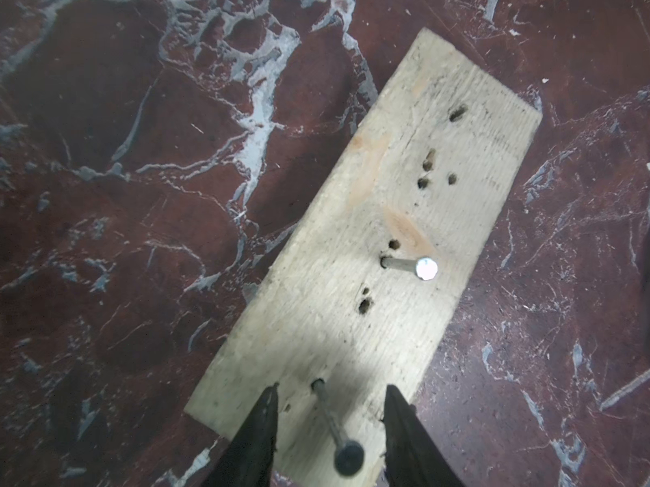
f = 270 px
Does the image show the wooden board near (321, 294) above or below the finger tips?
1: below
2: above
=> 2
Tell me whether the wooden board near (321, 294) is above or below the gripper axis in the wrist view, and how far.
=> 17 mm up
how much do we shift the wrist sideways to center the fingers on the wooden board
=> 4 mm left
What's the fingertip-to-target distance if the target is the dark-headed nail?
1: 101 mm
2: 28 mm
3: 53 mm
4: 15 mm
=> 2
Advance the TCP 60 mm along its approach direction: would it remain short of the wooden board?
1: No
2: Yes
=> 1
